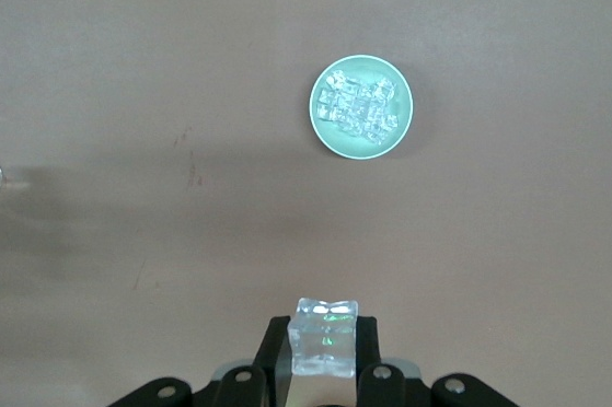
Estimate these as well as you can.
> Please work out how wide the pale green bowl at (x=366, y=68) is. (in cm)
13.6 cm.
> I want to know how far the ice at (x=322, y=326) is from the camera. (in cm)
15.3 cm.
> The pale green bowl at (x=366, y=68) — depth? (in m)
0.571 m.
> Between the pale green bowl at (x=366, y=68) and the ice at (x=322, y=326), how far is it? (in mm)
468 mm.
